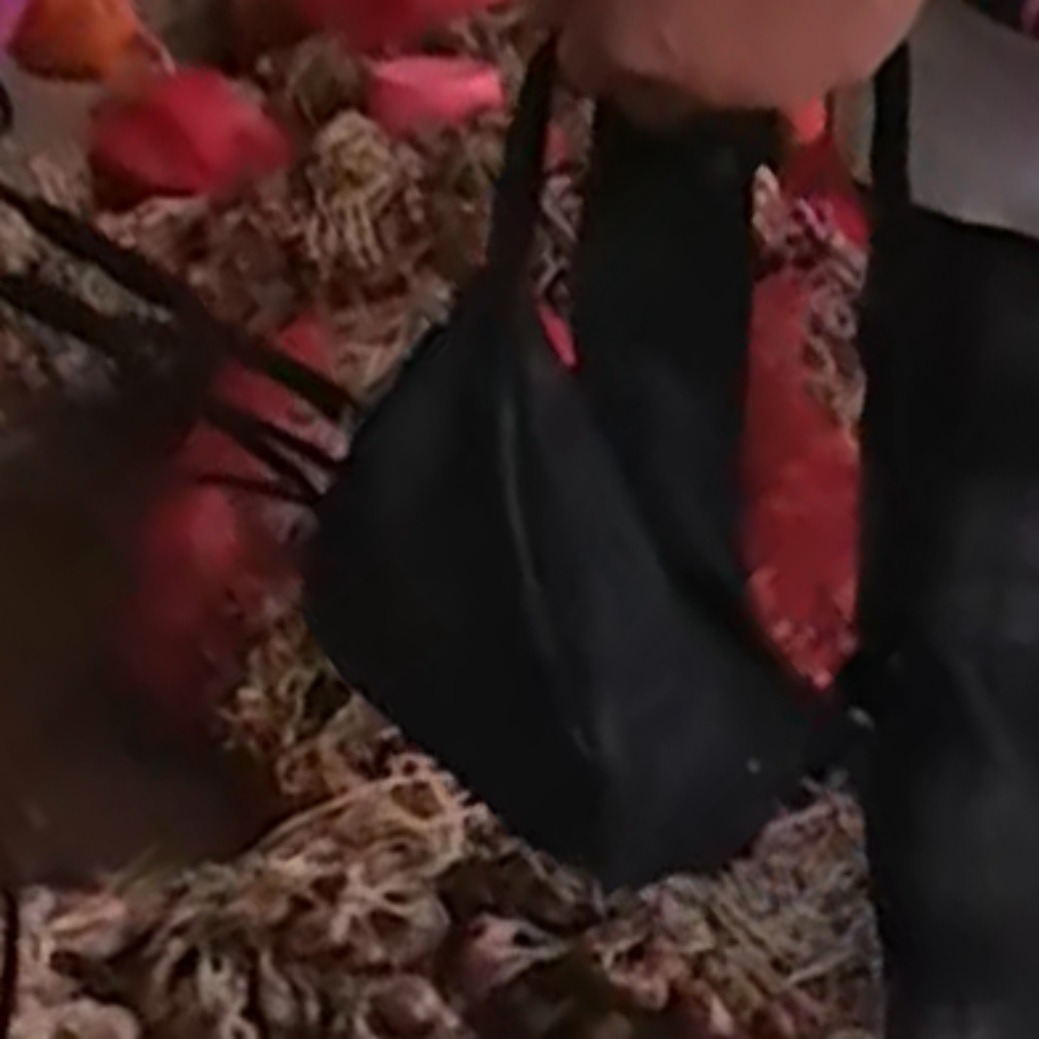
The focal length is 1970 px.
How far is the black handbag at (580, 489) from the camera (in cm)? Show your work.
Opposite edges: (537, 53), (628, 887)
Physical span ≈ 23.5 cm
Apparent span = √((628 - 537)² + (887 - 53)²) = 839 px
Distance = focal length × physical span / apparent span = 1970 × 23.5 / 839 = 55.2 cm
